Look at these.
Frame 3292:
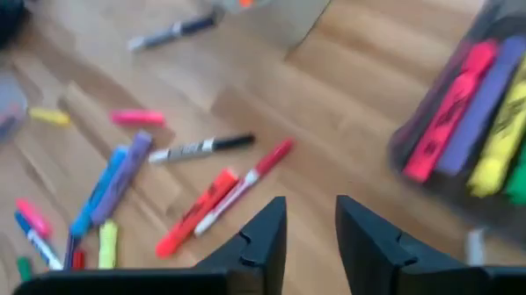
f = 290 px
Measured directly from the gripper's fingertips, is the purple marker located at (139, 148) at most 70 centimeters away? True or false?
true

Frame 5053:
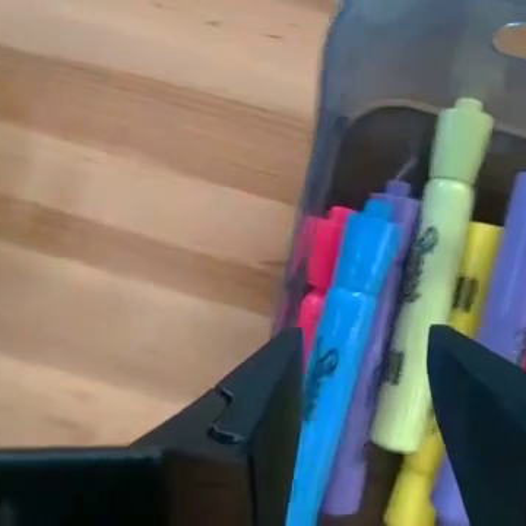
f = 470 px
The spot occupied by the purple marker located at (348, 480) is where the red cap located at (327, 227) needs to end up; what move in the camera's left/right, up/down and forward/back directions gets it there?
right: 0.7 centimeters, then down: 8.9 centimeters, then forward: 0.3 centimeters

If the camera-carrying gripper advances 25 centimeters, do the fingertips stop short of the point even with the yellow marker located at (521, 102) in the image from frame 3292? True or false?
false

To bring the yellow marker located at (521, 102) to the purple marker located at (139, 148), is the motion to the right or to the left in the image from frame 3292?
left

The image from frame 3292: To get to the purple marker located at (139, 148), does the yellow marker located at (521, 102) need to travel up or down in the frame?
down

